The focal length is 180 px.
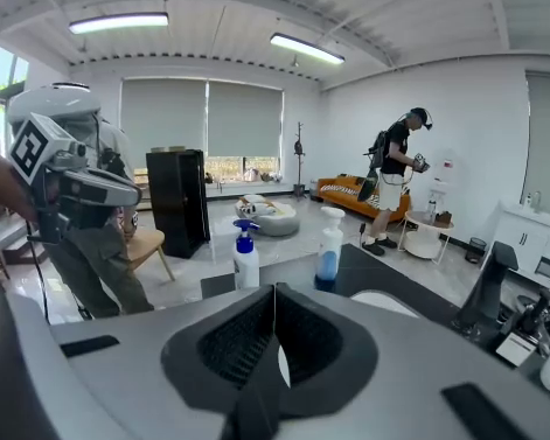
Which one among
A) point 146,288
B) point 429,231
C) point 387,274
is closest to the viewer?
point 387,274

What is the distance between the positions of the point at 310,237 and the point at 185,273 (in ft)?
5.010

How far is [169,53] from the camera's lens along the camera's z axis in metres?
2.090

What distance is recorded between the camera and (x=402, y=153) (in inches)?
61.11

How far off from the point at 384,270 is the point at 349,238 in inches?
76.64

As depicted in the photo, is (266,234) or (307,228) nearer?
(266,234)

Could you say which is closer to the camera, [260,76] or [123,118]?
[123,118]

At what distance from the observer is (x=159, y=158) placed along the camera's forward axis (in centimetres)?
133.6

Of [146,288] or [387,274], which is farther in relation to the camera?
[146,288]

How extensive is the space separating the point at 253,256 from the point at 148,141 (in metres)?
3.790

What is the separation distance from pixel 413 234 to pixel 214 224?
276.4 cm

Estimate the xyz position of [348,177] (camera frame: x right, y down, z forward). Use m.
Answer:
(1.567, -0.871, 3.501)

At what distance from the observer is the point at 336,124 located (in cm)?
363.9

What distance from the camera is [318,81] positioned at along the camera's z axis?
3.560 metres

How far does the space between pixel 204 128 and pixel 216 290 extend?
3633 mm

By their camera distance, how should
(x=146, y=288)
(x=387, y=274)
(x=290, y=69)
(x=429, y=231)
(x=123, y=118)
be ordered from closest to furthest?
(x=387, y=274) < (x=146, y=288) < (x=429, y=231) < (x=123, y=118) < (x=290, y=69)

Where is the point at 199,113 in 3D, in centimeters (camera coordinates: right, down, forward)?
(-153.8, -209.1, 298.4)

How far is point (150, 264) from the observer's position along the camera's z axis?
1527mm

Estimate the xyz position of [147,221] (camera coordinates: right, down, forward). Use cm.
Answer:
(-202.6, 6.1, 247.9)

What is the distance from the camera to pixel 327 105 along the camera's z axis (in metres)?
3.735

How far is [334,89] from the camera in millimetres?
3423

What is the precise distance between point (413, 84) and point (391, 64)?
51.7cm

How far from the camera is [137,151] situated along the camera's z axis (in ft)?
9.027
